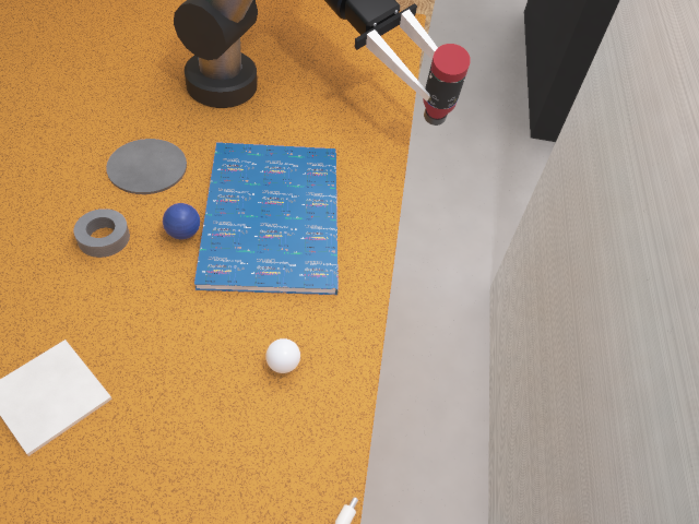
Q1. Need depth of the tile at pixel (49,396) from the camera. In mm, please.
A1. 617 millimeters.

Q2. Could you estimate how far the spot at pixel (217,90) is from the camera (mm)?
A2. 885 millimeters.

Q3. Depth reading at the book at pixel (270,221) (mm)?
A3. 773 millimeters.

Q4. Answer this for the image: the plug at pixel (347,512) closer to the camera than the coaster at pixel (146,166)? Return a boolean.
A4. True

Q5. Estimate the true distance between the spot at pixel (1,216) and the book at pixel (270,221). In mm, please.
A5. 317 millimeters.

